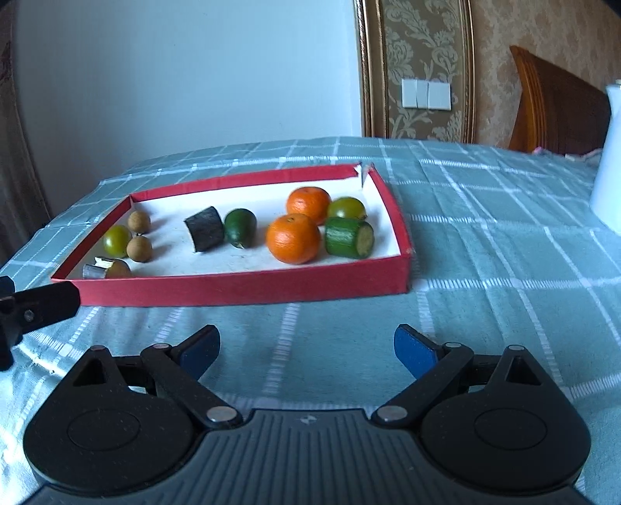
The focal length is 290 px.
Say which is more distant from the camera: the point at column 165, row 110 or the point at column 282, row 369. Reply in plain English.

It would be the point at column 165, row 110.

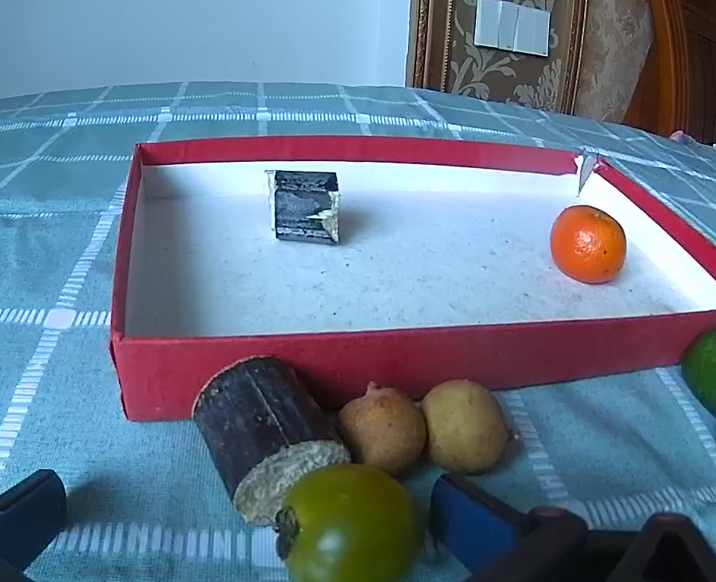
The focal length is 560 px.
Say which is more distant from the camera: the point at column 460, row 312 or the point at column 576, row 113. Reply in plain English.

It would be the point at column 576, row 113.

